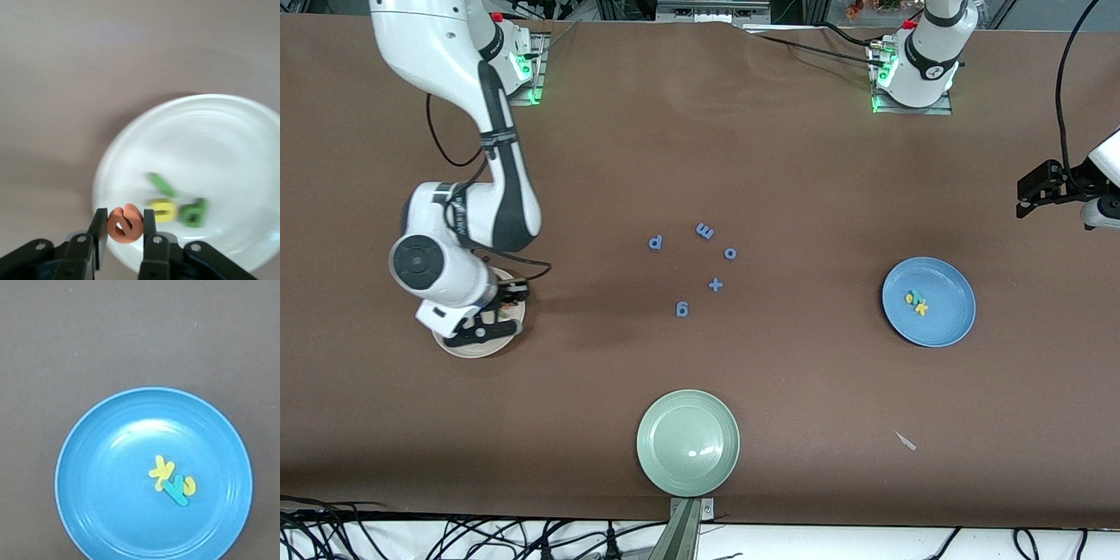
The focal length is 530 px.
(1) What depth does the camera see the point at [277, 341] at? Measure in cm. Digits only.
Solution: 55.3
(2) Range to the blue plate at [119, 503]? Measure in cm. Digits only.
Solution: 54.8
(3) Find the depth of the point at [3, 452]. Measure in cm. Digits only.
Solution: 55.7
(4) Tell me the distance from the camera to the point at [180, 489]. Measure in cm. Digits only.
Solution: 54.4
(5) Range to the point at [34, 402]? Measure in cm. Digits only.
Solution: 55.7
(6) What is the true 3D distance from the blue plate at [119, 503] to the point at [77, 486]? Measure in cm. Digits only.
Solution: 4.7
